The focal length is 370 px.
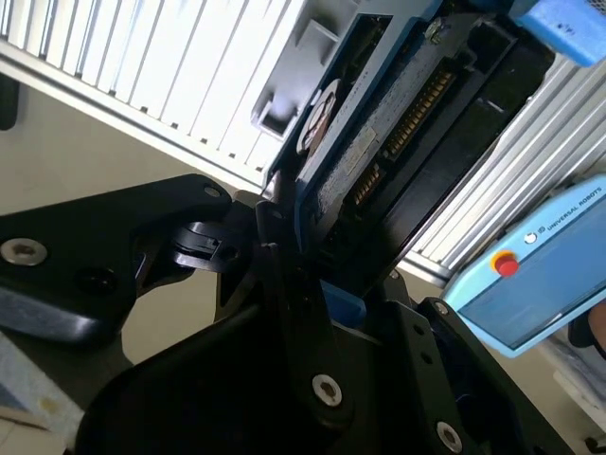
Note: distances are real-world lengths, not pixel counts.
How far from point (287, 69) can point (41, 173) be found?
51.53 inches

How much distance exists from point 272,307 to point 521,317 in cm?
64.9

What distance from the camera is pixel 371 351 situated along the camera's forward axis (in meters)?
0.090

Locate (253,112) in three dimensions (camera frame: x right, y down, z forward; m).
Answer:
(-0.063, -0.148, 0.465)

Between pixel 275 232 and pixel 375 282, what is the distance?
32mm

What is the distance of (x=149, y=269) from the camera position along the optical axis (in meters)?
0.090

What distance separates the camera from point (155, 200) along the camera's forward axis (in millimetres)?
90

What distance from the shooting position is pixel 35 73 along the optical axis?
1.460 feet

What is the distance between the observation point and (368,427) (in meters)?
0.070

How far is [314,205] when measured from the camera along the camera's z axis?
12.2 cm

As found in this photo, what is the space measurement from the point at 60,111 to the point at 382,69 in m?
1.437

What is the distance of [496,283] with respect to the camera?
0.564 metres

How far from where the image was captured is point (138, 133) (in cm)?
47.6

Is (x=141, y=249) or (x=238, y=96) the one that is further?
(x=238, y=96)

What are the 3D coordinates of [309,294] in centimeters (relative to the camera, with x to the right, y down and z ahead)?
(0.1, 1.5, 8.6)

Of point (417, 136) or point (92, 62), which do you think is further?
point (92, 62)

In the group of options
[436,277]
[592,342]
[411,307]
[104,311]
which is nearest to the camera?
[104,311]

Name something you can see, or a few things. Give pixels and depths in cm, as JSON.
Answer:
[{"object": "blue pendant", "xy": [541, 275], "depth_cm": 55.9}, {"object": "disk", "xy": [373, 133], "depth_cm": 10.7}]
